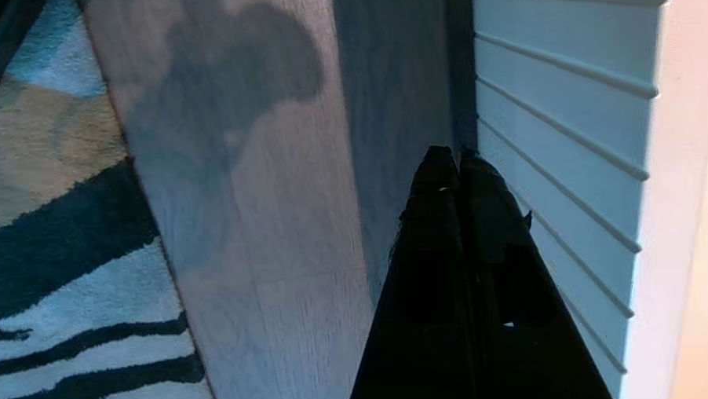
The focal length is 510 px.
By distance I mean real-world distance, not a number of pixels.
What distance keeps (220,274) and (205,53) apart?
0.793ft

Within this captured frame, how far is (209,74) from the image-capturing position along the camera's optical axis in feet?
1.649

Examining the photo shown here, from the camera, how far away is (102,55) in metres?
0.490

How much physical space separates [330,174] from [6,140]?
30.5 cm

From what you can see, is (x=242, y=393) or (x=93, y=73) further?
(x=242, y=393)

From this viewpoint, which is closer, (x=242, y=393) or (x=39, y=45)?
(x=39, y=45)

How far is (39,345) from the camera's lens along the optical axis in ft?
1.951

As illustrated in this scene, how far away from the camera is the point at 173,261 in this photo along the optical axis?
1.891ft

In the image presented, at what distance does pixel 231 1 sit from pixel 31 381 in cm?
48.1

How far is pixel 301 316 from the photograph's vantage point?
2.046 feet

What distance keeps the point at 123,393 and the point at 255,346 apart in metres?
0.160

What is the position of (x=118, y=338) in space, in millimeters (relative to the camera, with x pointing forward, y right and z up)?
(601, -262, -156)

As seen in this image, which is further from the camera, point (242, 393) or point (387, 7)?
point (242, 393)

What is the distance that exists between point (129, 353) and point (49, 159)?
9.34 inches

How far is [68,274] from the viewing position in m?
0.565

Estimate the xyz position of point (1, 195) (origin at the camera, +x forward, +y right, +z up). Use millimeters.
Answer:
(527, -340, 4)

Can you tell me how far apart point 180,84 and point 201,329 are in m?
0.285

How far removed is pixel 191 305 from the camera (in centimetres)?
60.0

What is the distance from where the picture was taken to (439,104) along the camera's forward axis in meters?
0.530

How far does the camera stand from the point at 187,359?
623 millimetres

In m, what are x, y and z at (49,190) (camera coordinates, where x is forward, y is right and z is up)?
(0.529, -0.297, 0.009)
